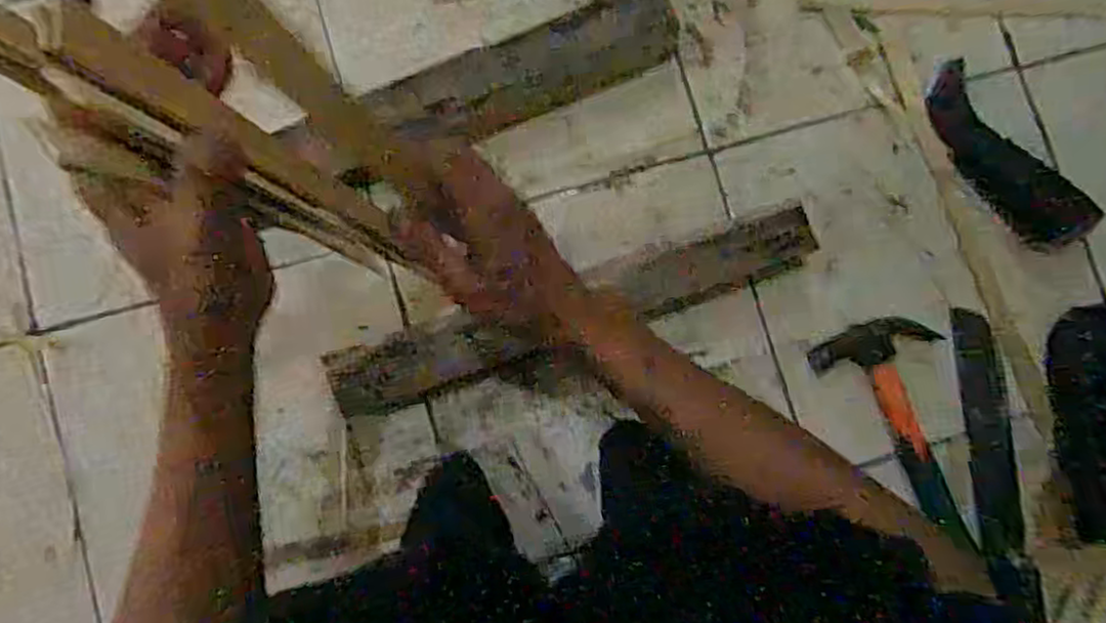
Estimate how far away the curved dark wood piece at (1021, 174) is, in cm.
63.9
